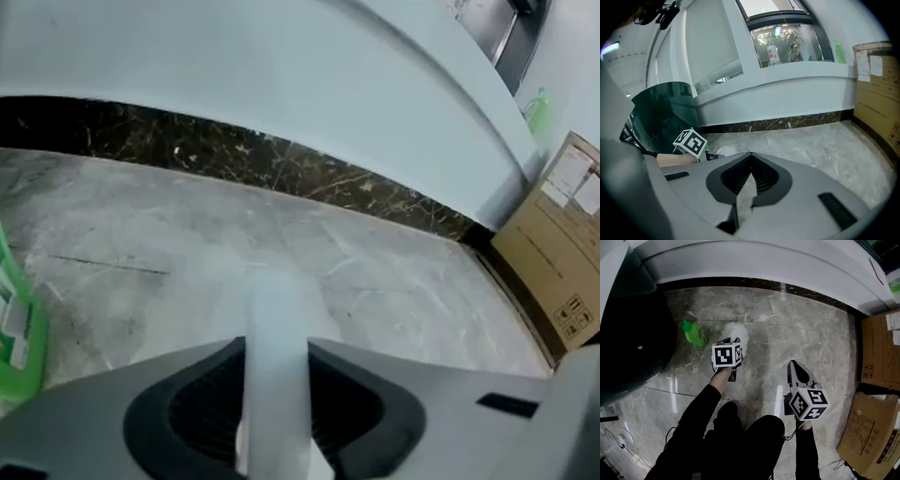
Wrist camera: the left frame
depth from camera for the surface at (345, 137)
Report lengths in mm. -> 366
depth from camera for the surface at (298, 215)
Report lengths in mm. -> 371
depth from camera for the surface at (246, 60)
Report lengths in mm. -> 243
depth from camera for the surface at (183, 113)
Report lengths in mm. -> 259
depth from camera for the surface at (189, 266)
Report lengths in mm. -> 204
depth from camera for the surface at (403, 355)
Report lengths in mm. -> 245
